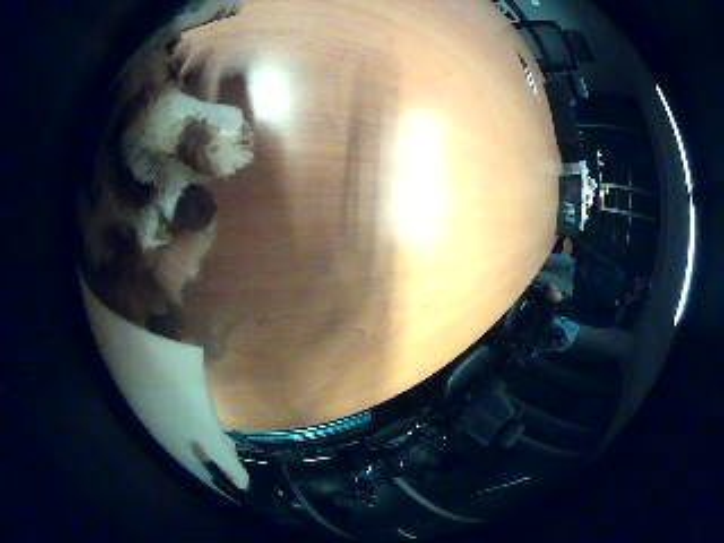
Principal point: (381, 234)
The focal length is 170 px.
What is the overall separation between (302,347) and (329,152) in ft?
0.40

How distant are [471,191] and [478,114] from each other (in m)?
0.09

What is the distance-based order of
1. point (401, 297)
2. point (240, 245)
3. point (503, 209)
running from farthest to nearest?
point (503, 209) → point (401, 297) → point (240, 245)

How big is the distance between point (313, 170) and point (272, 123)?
33mm

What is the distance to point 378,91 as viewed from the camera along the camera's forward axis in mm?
89

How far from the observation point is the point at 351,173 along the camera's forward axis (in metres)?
0.09

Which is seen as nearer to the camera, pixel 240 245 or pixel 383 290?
pixel 240 245

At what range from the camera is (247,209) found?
6.8 cm

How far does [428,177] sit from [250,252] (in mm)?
124

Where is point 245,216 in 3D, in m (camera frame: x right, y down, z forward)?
(-0.066, -0.007, 0.068)

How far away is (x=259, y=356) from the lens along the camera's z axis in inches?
3.03

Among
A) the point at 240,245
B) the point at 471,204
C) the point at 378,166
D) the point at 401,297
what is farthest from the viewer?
the point at 471,204

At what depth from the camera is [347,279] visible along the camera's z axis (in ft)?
0.33

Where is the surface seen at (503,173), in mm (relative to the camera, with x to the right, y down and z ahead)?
(164, -76, 185)

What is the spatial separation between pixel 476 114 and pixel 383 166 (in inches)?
5.41

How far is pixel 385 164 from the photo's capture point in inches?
3.96

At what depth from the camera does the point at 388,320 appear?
0.12 metres

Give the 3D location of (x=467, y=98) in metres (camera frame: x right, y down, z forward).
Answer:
(0.089, -0.136, 0.131)

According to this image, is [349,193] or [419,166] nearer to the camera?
[349,193]

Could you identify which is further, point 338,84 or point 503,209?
point 503,209

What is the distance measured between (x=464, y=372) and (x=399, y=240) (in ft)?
4.56

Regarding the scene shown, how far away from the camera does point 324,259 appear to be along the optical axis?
0.09m

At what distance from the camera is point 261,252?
0.07 m
